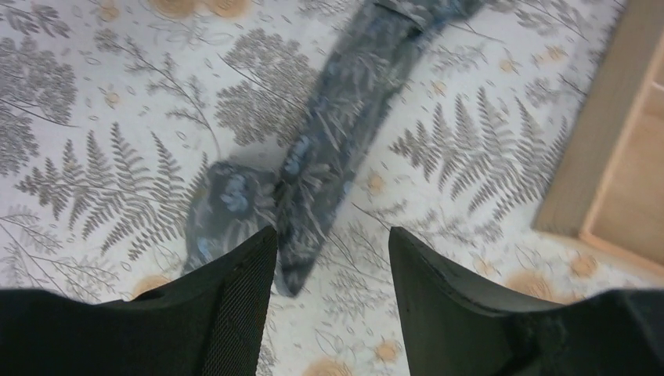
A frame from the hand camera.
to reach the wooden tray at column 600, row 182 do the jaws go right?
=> Yes
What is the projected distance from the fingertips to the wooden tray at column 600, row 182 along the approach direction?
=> Approx. 0.065 m
